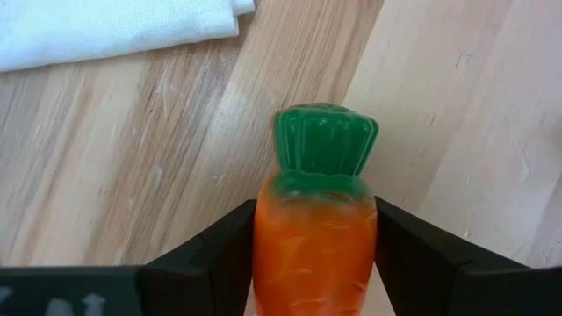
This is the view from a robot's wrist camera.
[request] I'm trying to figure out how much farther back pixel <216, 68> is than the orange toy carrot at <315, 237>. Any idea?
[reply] I'd say 34 mm.
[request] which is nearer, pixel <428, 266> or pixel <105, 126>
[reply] Pixel <428, 266>, by the look of it.
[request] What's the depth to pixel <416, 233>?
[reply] Looks like 74 mm.
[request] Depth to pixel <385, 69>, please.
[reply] Roughly 112 mm.
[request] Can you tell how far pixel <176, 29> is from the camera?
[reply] Pixel <176, 29> sits about 103 mm away.
